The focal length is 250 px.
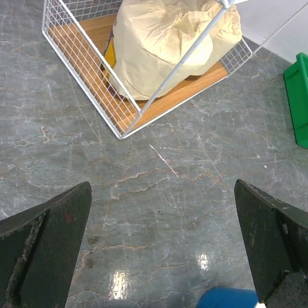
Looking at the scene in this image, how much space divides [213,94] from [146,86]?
20.6cm

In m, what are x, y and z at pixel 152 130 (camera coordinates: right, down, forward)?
(-0.002, -0.037, 0.402)

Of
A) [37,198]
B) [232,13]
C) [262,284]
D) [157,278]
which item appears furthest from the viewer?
[232,13]

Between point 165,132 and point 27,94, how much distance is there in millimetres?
205

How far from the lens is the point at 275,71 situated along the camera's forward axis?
639 mm

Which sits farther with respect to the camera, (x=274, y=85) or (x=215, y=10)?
(x=274, y=85)

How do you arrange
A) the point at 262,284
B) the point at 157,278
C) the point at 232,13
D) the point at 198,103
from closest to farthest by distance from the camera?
the point at 262,284
the point at 157,278
the point at 232,13
the point at 198,103

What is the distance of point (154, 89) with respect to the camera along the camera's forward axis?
0.35m

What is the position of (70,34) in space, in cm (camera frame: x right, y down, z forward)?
(-12.5, -17.8, 38.0)

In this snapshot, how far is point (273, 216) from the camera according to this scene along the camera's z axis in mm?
86

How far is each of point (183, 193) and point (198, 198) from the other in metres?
0.03

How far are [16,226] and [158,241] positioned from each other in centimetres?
27.8

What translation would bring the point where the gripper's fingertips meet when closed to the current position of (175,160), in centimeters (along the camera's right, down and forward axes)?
(3.0, -0.9, 25.4)

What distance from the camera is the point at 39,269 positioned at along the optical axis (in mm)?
98

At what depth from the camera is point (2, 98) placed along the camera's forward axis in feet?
1.05

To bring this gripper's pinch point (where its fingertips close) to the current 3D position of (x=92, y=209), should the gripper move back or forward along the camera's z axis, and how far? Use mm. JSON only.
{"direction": "forward", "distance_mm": 172}

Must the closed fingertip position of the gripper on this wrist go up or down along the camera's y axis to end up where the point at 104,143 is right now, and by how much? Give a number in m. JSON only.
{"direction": "up", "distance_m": 0.034}

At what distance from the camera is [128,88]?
13.78 inches

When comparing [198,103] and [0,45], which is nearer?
[0,45]

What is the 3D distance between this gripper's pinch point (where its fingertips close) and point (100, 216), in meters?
0.20

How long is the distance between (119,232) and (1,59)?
274mm

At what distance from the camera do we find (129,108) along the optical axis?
15.05 inches

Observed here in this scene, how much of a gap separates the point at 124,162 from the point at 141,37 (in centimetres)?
16.6

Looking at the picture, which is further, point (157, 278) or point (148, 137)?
point (148, 137)

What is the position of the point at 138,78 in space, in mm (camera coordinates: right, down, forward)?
(-20, -98, 328)

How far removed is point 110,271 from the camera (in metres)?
0.30

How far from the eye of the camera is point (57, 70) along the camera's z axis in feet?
1.20
